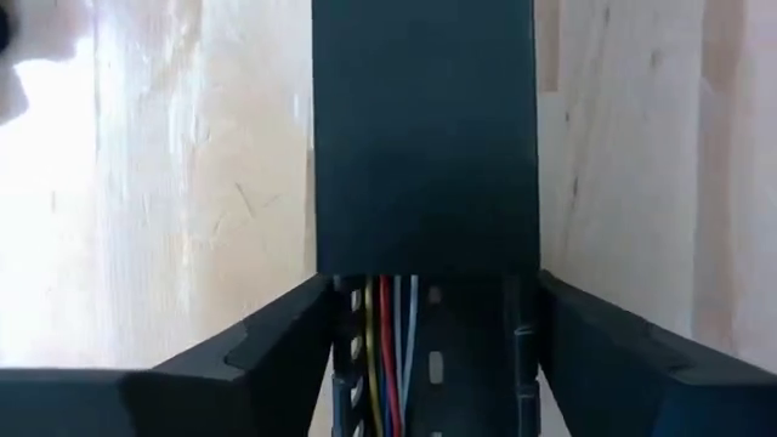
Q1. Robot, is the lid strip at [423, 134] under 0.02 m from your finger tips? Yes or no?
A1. no

